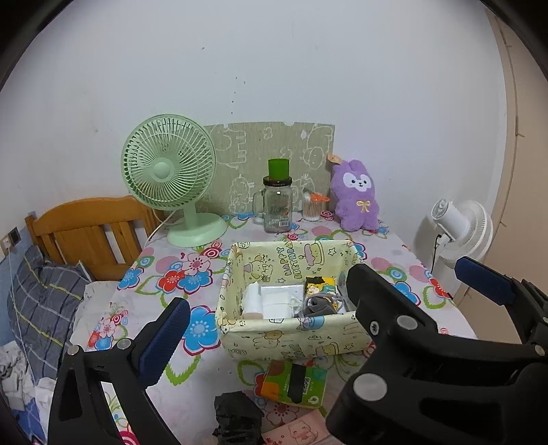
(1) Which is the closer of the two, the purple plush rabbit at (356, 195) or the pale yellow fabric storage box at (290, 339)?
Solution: Going with the pale yellow fabric storage box.
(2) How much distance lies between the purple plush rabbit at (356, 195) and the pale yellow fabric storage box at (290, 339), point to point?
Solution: Roughly 448 millimeters in a straight line.
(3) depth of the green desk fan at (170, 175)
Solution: Estimated at 366 millimeters.
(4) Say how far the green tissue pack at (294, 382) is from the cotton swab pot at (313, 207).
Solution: ~474 millimeters
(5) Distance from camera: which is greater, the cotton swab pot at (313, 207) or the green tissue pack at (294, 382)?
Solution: My answer is the cotton swab pot.
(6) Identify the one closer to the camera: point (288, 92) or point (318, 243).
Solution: The nearer one is point (318, 243).
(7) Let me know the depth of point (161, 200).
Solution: It's about 401 millimeters away.
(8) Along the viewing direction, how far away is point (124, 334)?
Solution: Maybe 266 millimeters.
